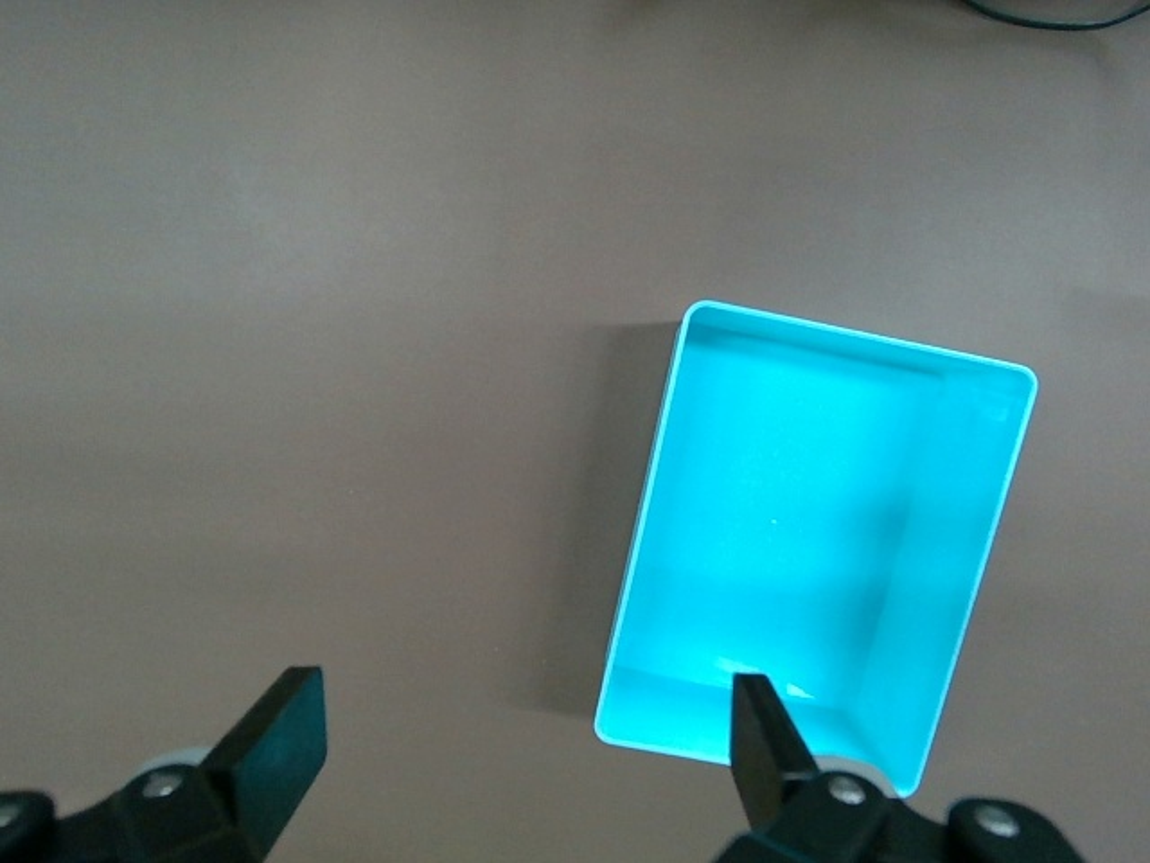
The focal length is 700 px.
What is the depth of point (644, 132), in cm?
53.7
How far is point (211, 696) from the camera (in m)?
0.608
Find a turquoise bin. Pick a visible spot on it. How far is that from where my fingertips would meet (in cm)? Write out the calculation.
Where the fingertips would meet: pixel (533, 687), depth ≈ 16.4 cm
Turquoise bin: pixel (832, 462), depth ≈ 57.1 cm
Forward = object depth − fingertip depth = 57.1 − 16.4 = 40.7 cm
Right of the fingertips ≈ 21.9 cm
Down from the fingertips ≈ -3.6 cm
Total distance = √(forward² + right² + down²) = √(40.7² + 21.9² + (-3.6)²) = 46.4 cm
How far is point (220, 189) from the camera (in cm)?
54.8
